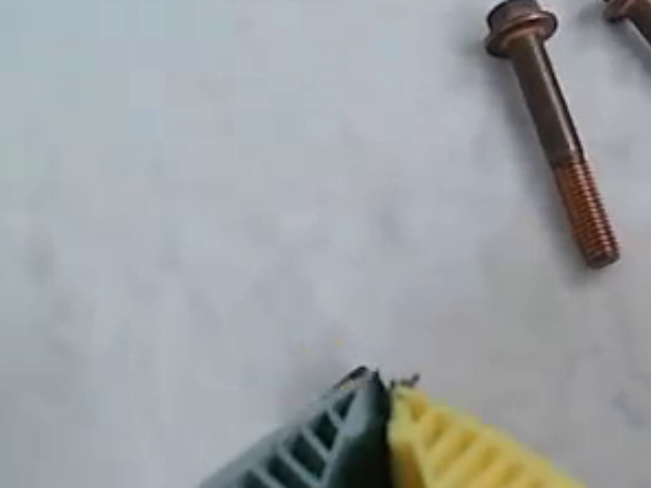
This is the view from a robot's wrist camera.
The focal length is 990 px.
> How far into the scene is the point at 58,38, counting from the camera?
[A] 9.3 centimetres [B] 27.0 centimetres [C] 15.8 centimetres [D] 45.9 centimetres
B
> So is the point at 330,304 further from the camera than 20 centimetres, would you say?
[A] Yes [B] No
A
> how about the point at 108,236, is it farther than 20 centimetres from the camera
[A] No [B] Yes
B
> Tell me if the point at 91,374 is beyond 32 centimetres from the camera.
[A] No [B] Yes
A
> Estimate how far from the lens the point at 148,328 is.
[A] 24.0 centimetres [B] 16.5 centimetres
A
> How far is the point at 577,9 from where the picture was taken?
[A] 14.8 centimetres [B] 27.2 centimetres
B
